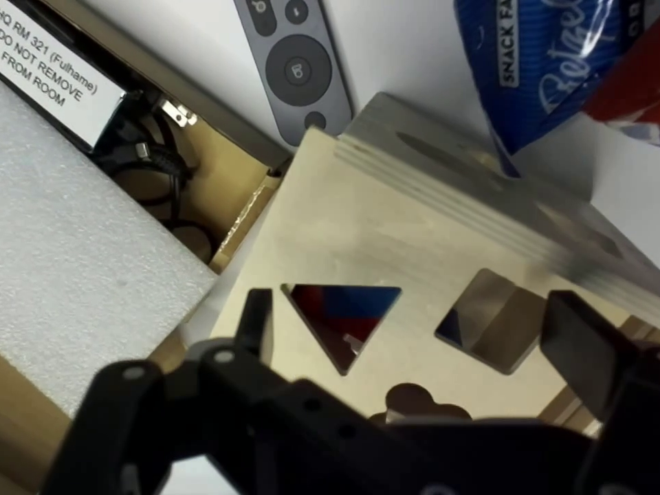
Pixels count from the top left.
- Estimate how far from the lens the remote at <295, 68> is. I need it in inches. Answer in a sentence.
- In camera coordinates, the remote at <295, 68> has a depth of 11.6 inches.
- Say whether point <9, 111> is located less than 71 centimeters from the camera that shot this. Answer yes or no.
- yes
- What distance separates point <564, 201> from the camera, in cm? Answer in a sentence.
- Point <564, 201> lies at roughly 26.5 centimeters from the camera.
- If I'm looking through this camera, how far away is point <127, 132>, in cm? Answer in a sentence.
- The z-distance from the camera to point <127, 132> is 29.9 centimeters.
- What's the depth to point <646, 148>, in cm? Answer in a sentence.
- Point <646, 148> sits 28.2 centimeters from the camera.
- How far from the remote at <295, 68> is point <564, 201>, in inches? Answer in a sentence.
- The actual distance between point <564, 201> and the remote at <295, 68> is close to 6.5 inches.
